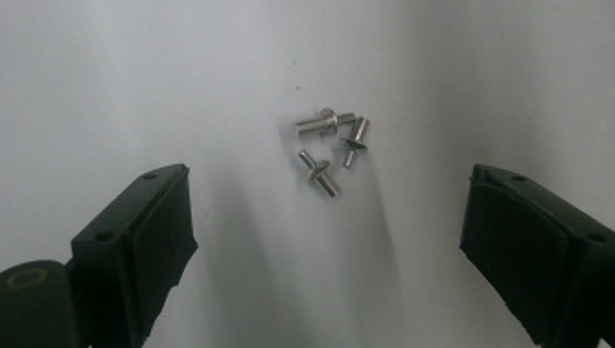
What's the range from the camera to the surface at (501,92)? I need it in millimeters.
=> Roughly 135 millimeters
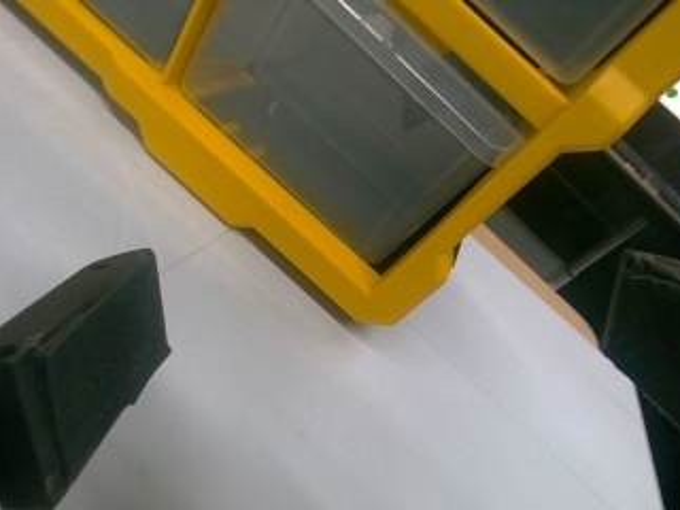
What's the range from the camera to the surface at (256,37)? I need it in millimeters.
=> Roughly 168 millimeters
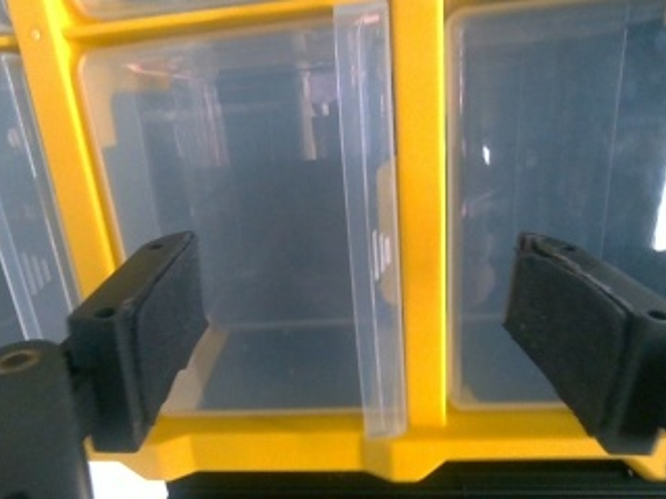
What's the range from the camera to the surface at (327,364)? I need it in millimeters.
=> Roughly 139 millimeters
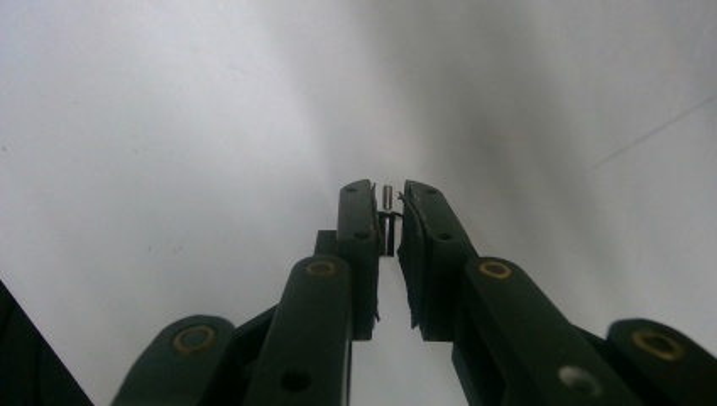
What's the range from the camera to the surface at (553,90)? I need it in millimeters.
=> Roughly 133 millimeters
